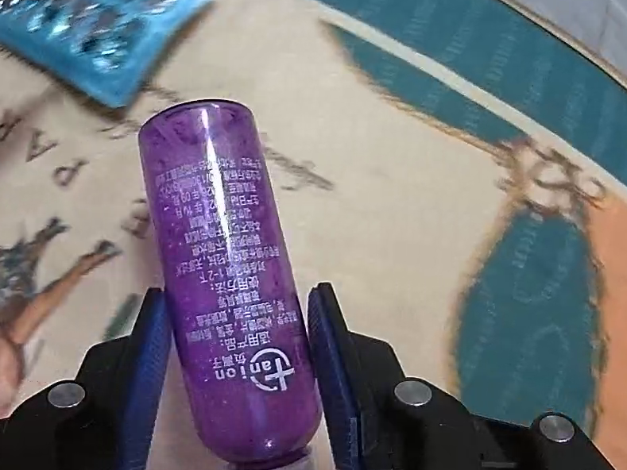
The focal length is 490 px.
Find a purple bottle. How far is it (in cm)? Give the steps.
Location: (233, 284)
Endpoints: (178, 355), (304, 330)
Size in pixels = √((304 − 178)² + (355 − 330)²) = 128 px
Physical size ≈ 2.9 cm
Depth = focal length × physical size / size in pixels = 490 × 2.9 / 128 = 11.1 cm
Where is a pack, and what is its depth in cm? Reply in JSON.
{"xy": [99, 24], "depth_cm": 17.5}
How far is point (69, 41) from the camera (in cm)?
17.5
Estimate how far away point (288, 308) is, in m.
0.108
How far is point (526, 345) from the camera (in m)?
0.148
